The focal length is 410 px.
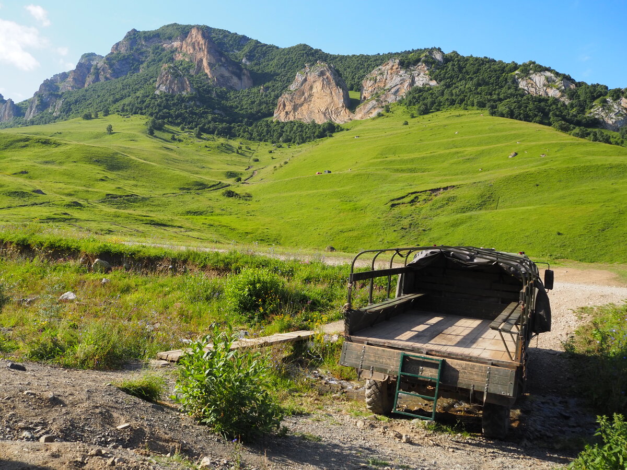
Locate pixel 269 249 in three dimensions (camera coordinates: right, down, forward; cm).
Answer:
(-277, 90, 2570)

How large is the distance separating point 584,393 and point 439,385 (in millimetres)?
4860

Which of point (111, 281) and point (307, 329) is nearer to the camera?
point (307, 329)

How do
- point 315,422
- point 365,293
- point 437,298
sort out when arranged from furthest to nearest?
1. point 365,293
2. point 437,298
3. point 315,422

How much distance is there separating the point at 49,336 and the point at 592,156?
3242 inches

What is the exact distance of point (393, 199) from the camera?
64.2 metres

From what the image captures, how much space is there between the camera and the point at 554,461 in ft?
20.3

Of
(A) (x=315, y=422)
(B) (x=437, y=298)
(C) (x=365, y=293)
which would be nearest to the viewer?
(A) (x=315, y=422)

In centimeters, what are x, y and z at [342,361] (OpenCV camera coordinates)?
(50, 219, 708)

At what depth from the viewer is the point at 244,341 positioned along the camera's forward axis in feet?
32.9

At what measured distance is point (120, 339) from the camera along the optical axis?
30.8 ft

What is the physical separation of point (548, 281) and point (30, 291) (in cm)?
1593

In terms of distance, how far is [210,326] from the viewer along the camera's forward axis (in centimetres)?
1212

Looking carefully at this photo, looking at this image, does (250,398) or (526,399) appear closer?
(250,398)

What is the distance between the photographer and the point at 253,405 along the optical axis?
17.5 feet

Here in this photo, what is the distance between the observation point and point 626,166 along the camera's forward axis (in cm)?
6153

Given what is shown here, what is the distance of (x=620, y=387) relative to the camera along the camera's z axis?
27.0 ft

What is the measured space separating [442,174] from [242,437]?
257 feet

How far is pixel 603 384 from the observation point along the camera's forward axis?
848cm

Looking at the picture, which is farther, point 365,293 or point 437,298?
point 365,293

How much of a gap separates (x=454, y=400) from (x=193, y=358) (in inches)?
233

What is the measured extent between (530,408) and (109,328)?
9.35 m

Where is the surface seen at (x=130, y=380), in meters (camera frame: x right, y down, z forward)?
(-2.92, 2.33, 6.55)
